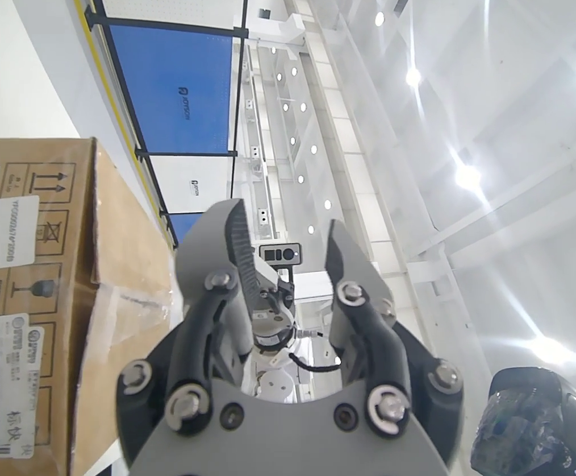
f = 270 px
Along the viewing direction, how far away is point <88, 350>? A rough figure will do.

~19 cm

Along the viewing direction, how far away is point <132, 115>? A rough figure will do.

~260 cm

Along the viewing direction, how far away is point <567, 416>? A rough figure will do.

~40 cm

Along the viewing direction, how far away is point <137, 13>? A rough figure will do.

~182 cm

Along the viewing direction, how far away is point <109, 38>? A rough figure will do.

~196 cm

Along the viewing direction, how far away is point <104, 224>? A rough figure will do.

~22 cm

